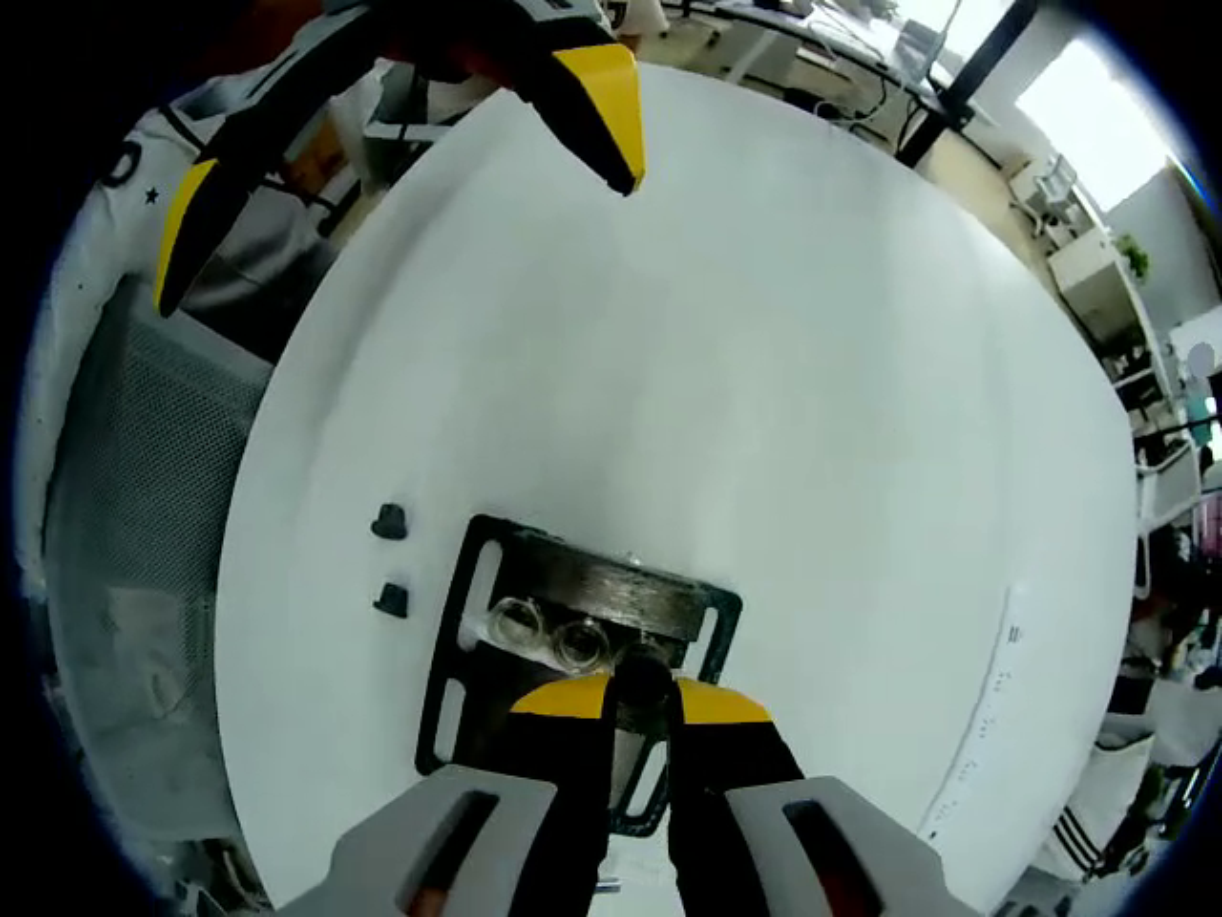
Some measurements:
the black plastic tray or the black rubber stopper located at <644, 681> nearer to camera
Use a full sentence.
Of the black plastic tray and the black rubber stopper located at <644, 681>, nearest the camera position is the black rubber stopper.
